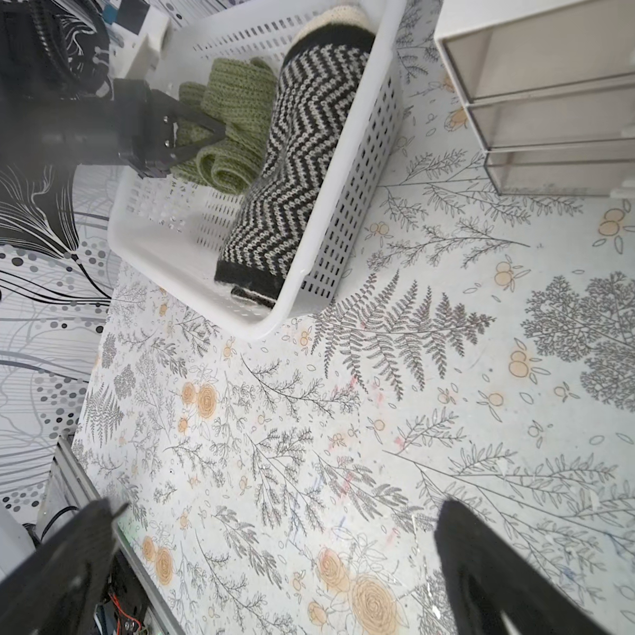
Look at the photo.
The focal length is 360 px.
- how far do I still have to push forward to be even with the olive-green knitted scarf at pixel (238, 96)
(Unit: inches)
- Roughly 13.4 inches.
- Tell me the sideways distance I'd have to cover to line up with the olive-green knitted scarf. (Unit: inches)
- Left by 1.5 inches.
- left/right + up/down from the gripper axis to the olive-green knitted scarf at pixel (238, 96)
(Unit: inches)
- Left by 1.5 inches / up by 4.5 inches.
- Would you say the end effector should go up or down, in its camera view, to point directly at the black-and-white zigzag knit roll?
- Up.
